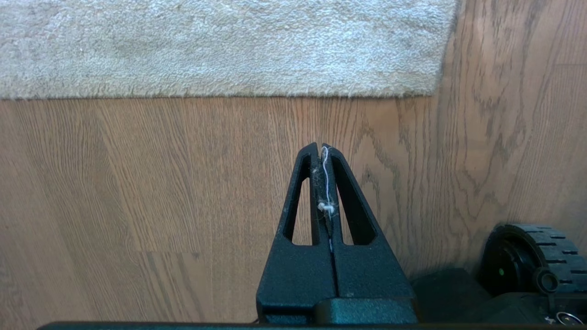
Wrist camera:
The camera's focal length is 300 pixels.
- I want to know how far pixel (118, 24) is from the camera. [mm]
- 389 mm, roughly.
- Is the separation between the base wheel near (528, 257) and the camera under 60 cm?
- yep
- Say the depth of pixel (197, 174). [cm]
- Close to 48 cm.
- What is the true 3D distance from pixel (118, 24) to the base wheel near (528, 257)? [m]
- roughly 0.65 m
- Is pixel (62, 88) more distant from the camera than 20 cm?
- yep
